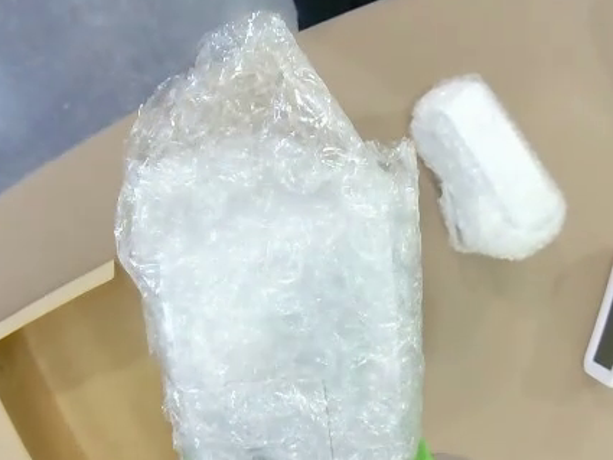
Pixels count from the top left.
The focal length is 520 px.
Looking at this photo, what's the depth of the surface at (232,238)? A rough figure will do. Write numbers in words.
Nine centimetres
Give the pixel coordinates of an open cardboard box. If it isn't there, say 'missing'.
(54,420)
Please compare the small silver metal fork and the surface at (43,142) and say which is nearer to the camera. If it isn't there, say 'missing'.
missing
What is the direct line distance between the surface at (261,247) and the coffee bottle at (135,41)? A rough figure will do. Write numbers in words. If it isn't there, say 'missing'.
missing
